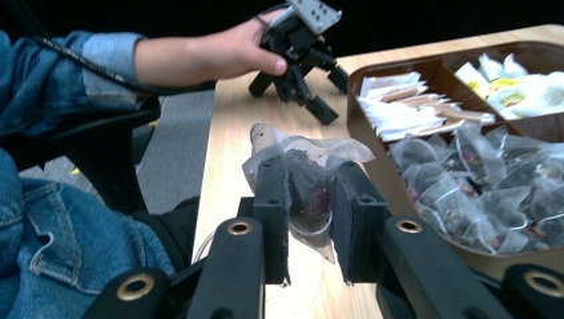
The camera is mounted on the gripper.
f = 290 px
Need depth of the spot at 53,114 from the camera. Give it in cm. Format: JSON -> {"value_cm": 36.0}
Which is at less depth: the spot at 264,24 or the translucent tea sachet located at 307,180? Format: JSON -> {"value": "translucent tea sachet located at 307,180"}
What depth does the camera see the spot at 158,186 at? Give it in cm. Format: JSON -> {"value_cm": 121.6}
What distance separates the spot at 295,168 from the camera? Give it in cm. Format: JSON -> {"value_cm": 11.0}
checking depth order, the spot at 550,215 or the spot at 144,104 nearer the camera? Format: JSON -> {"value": "spot at 550,215"}
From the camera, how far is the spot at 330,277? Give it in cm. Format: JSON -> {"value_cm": 23.6}
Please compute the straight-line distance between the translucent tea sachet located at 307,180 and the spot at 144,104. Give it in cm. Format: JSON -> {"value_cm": 36.1}
